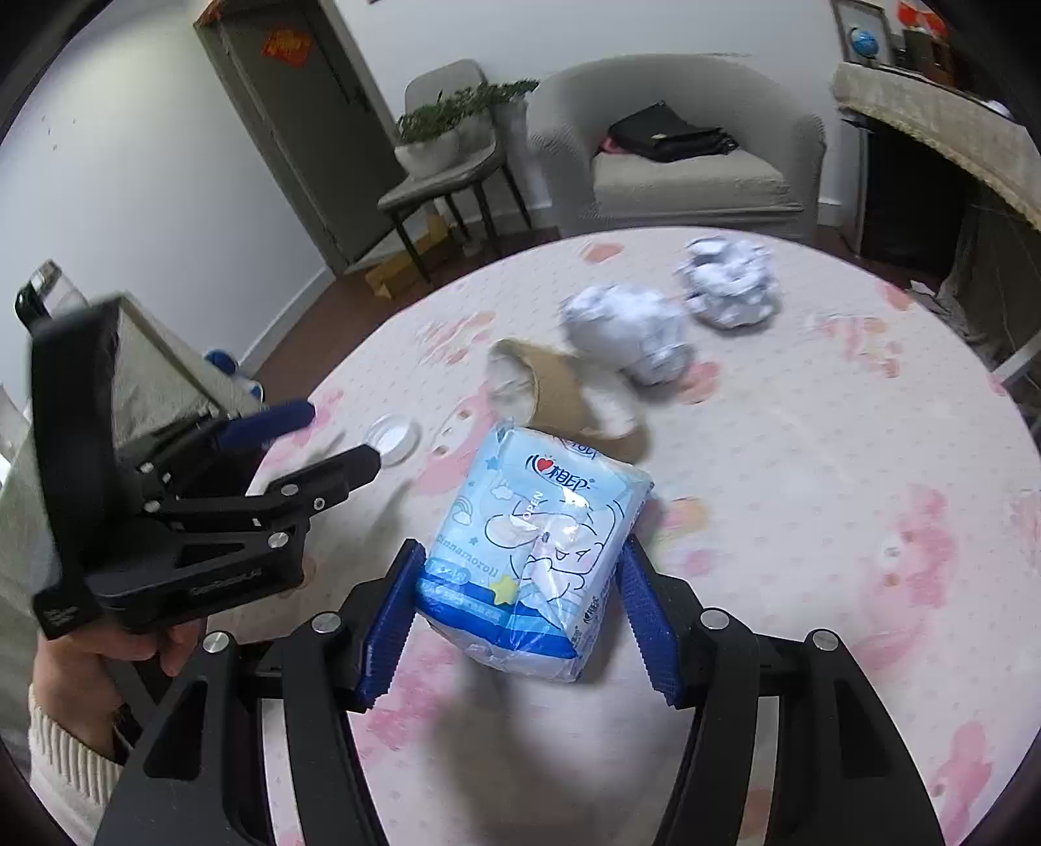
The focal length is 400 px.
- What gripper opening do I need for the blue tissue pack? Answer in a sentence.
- The breadth of the blue tissue pack is about 2.0 in.
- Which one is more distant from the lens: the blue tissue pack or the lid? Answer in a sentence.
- Of the blue tissue pack and the lid, the one with the larger depth is the lid.
